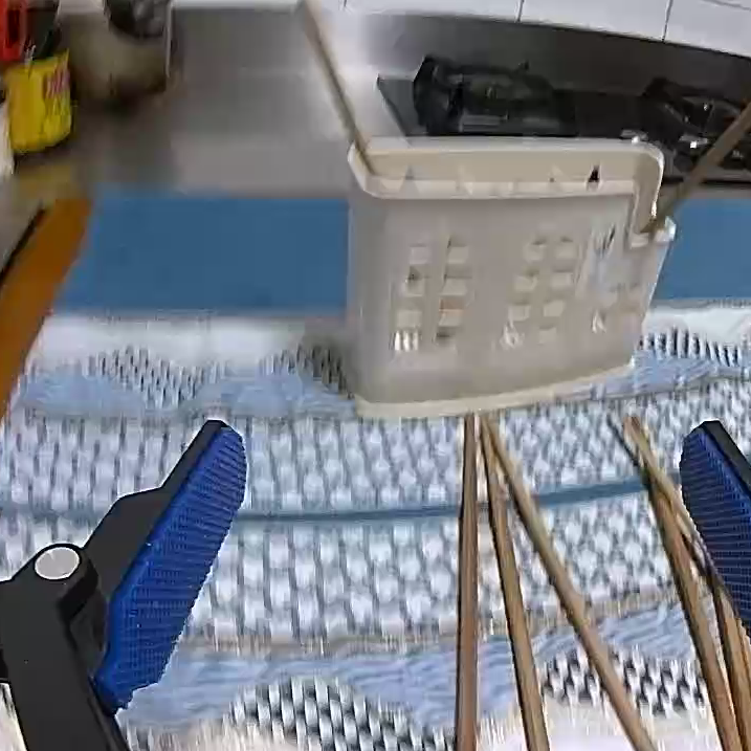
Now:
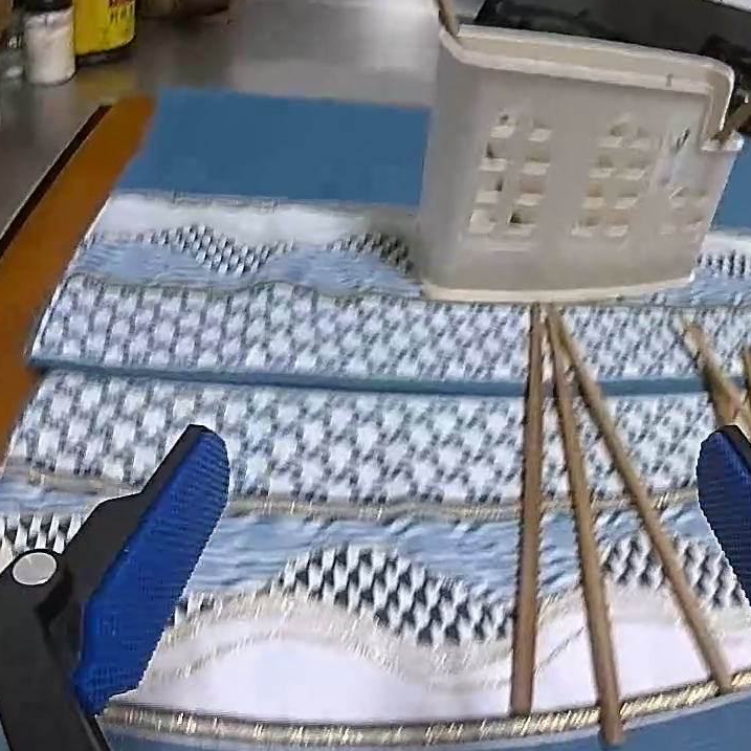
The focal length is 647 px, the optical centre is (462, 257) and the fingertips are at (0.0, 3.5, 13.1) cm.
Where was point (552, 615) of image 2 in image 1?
[491, 738]
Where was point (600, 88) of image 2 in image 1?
[517, 204]
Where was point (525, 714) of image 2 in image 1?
out of view
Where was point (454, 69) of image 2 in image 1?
[362, 200]
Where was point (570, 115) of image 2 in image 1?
[488, 233]
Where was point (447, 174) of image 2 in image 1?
[369, 298]
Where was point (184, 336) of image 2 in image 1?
[125, 474]
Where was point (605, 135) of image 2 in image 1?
[527, 247]
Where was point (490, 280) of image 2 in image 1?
[421, 393]
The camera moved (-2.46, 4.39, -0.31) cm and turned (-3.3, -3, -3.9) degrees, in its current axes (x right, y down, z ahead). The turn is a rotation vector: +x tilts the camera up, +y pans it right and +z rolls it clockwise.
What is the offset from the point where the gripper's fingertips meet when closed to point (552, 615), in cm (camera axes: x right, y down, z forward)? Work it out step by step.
Match in image 1: (491, 738)
Lens distortion: too large to triangulate
Depth ~ 22.3 cm
Right of the camera ~ 3.5 cm
Down from the camera ~ 14.0 cm
Offset = (right, down, depth) - fingertips = (3.5, 14.0, 22.3) - (0.0, 3.5, 13.1) = (3.5, 10.5, 9.2) cm
Would the fingertips close on that exact spot? no
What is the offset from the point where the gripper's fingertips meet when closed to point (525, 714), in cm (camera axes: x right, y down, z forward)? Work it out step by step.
Match in image 1: out of view, so can't triangulate
Depth ~ 18.7 cm
Right of the camera ~ 2.2 cm
Down from the camera ~ 16.3 cm
Offset = (right, down, depth) - fingertips = (2.2, 16.3, 18.7) - (0.0, 3.5, 13.1) = (2.2, 12.8, 5.6) cm
Would the fingertips close on that exact spot? no
